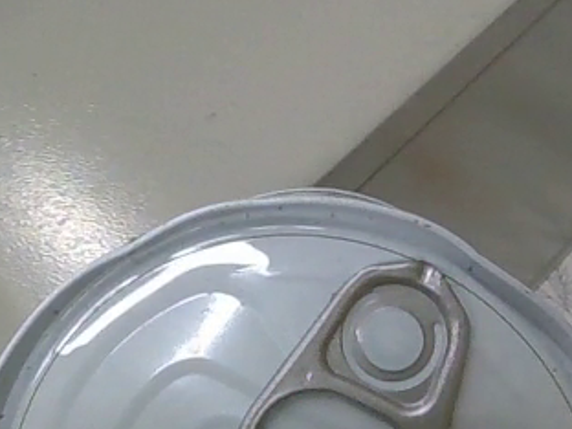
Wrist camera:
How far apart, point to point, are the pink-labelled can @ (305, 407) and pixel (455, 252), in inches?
0.9 inches

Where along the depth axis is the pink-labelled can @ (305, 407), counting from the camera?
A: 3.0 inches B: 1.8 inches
A

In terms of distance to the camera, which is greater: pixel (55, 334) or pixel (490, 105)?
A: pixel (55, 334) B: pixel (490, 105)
B

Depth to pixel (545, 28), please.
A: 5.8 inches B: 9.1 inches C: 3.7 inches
B

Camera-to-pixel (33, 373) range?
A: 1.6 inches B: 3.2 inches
B

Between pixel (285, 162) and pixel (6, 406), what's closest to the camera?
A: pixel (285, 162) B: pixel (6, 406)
B

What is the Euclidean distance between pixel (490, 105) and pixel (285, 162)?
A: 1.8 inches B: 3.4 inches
B

